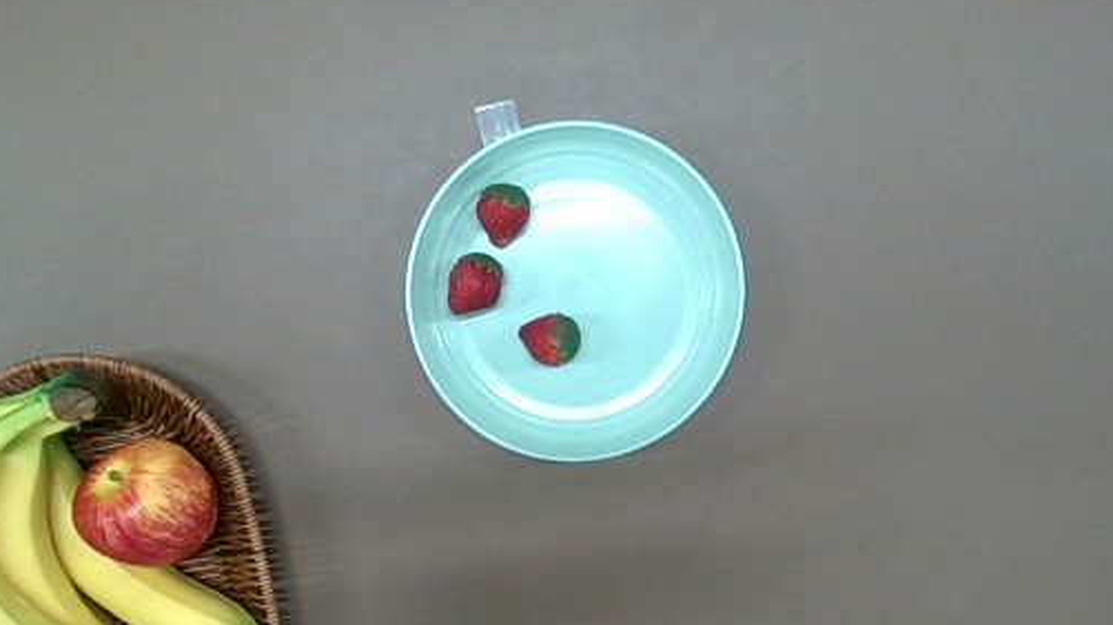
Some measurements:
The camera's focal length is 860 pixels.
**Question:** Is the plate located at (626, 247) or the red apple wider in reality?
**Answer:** The plate

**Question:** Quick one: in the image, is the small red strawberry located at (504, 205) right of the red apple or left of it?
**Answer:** Right

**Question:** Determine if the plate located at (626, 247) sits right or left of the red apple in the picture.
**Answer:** Right

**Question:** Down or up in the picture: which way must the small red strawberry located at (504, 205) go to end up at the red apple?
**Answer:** Down

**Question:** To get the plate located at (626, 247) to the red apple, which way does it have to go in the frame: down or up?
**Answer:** Down

